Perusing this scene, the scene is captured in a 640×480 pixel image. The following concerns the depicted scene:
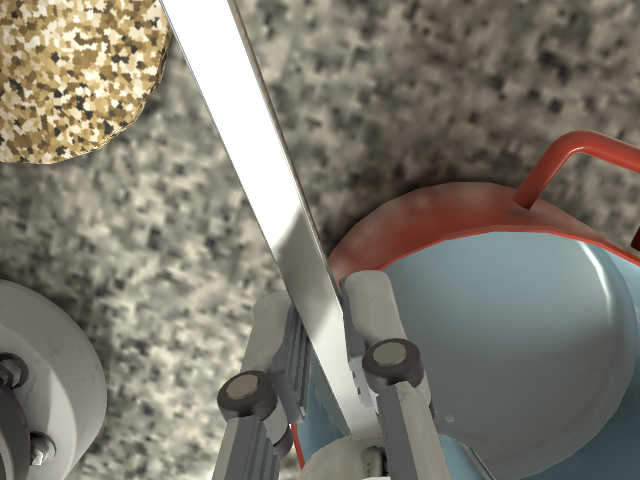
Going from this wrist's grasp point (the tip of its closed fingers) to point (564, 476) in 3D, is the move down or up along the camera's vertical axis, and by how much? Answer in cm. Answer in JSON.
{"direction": "down", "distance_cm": 12.1}

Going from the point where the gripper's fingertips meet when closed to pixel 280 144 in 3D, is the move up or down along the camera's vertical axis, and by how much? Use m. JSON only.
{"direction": "up", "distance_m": 0.043}

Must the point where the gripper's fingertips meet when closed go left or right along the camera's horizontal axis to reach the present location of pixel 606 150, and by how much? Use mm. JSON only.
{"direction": "right", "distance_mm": 119}

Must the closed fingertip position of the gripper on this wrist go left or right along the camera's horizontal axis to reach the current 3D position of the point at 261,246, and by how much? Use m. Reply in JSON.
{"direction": "left", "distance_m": 0.041}

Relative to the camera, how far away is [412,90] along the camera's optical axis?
30.8 cm

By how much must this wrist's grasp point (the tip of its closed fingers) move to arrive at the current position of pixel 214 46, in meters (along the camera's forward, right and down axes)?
(-0.039, -0.020, -0.058)

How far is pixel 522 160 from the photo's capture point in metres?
0.315

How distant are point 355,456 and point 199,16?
0.448 ft

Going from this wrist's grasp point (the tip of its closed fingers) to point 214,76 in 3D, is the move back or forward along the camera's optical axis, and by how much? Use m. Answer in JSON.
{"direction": "back", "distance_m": 0.036}

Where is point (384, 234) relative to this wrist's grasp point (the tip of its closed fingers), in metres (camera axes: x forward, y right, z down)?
(0.134, 0.031, -0.028)

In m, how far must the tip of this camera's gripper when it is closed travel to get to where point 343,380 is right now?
0.026

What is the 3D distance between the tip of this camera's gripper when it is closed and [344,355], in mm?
15

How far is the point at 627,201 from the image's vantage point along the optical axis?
0.317 m

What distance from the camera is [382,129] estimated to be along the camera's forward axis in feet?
1.038

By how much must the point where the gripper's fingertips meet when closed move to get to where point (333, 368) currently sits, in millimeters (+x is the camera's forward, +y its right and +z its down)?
(16, 2, 11)

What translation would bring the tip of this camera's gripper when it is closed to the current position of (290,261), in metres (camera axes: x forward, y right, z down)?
(-0.009, -0.008, -0.020)

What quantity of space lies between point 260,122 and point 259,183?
0.045 feet

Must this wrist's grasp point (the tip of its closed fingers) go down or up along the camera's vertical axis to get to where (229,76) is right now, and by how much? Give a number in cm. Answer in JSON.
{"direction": "up", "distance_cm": 5.4}

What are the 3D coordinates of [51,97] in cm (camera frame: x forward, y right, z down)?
(31.5, -16.5, -8.8)
